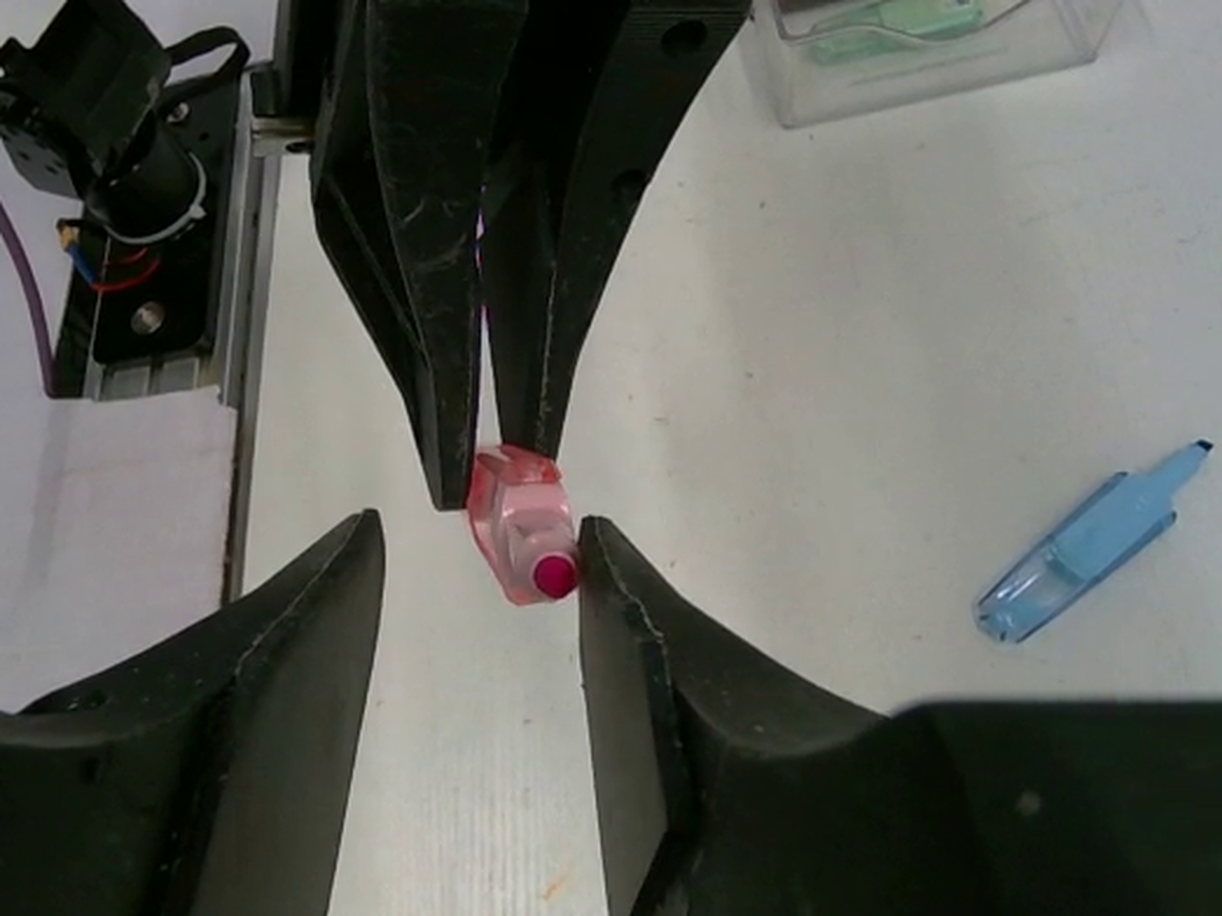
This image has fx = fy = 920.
Input: Measure the blue pen @ (1089, 543) for me, longest side. Tell me briefly.
Output: Looks like 11.8 centimeters.
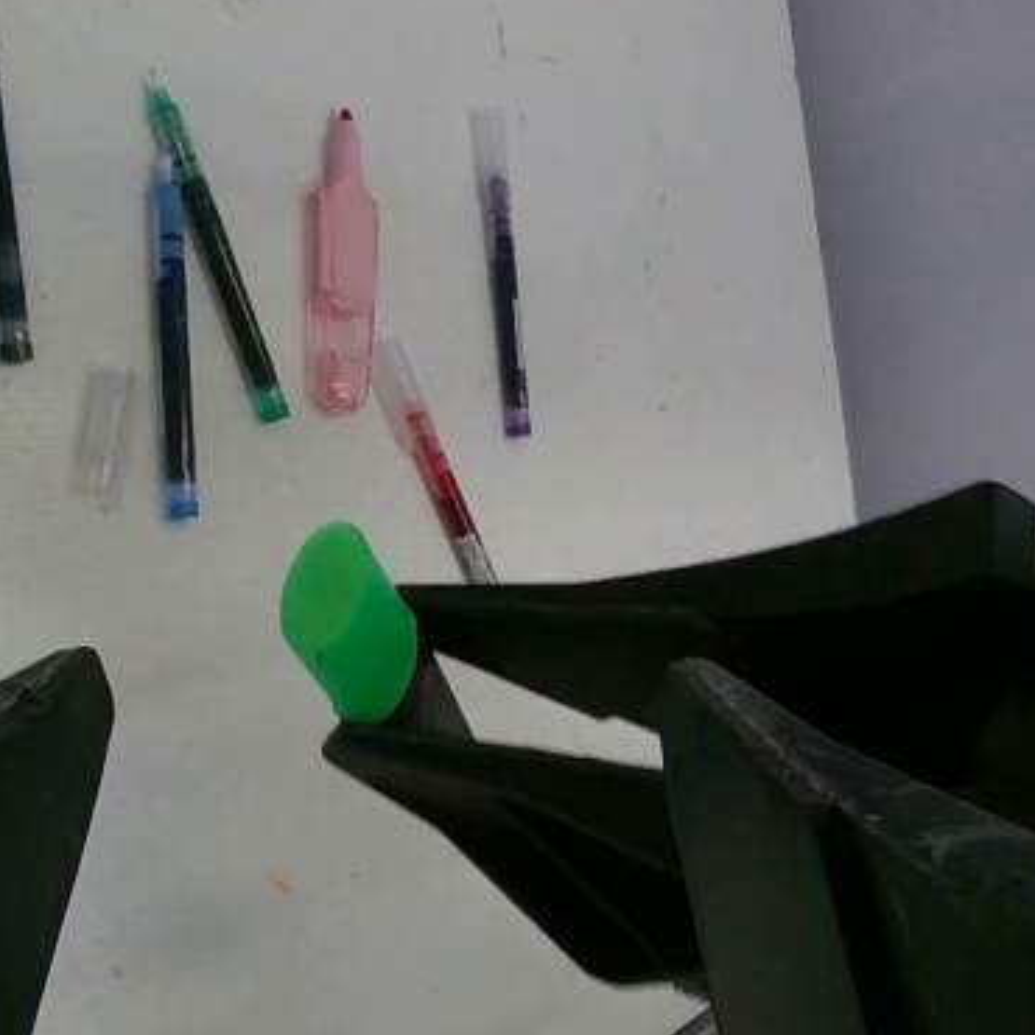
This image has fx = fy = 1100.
Input: Measure the highlighter @ (342, 625) for me, longest side. Tell me briefly.
Output: Looks like 3.6 centimeters.
